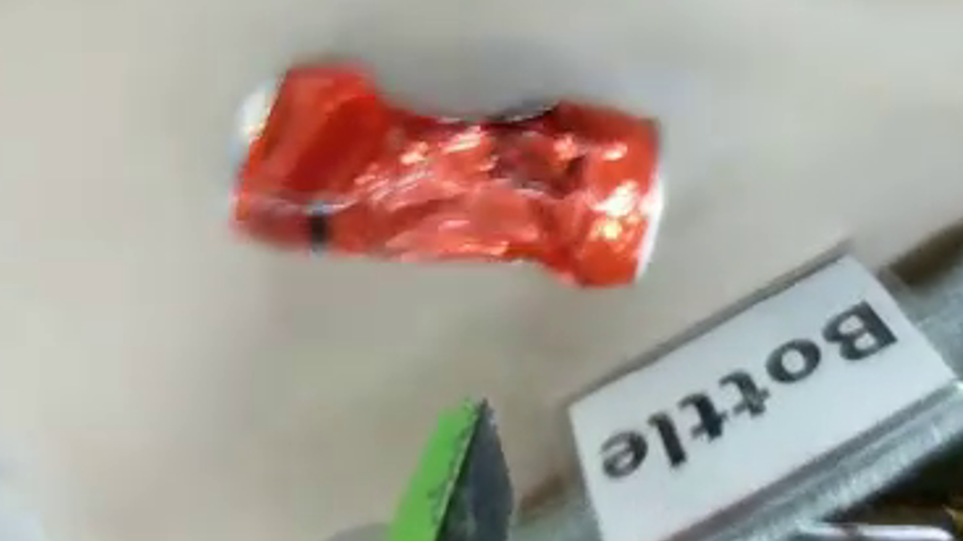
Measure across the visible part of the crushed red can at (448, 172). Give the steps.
Physical size ≈ 11.9 cm
Endpoints: (246, 146), (660, 200)
Size in pixels = √((660 − 246)² + (200 − 146)²) = 418 px
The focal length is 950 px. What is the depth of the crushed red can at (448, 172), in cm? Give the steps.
Distance = focal length × physical size / size in pixels = 950 × 11.9 / 418 = 27.0 cm
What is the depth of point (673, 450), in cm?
27.3
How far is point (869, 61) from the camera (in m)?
0.31
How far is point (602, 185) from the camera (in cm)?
26.2
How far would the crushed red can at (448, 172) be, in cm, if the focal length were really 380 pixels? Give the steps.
Distance = focal length × physical size / size in pixels = 380 × 11.9 / 418 = 10.8 cm
